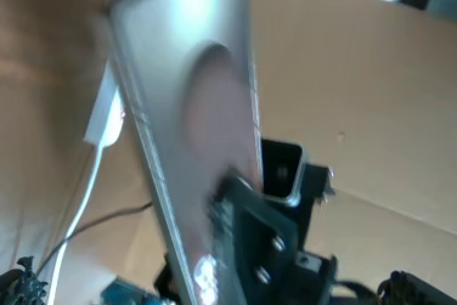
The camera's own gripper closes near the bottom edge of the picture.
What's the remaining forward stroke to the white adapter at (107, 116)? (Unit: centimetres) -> 40.4 centimetres
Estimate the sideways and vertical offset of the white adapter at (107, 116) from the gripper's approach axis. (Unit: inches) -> 5.3 inches left and 4.2 inches down
